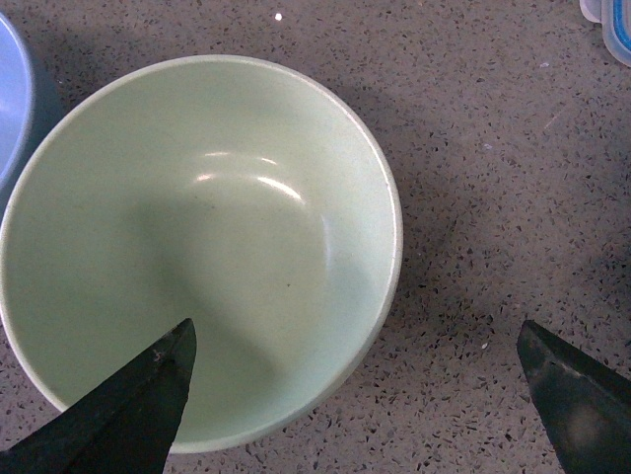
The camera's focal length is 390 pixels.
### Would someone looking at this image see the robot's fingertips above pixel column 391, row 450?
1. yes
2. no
1.

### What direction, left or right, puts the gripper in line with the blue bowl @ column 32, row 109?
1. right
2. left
2.

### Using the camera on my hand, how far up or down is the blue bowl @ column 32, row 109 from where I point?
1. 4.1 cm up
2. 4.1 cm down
1.

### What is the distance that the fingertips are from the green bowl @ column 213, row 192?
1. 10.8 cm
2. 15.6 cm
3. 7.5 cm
1.

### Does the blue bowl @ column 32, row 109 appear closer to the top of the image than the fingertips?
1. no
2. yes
2.

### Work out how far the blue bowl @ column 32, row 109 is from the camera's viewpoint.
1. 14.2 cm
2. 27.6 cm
1.

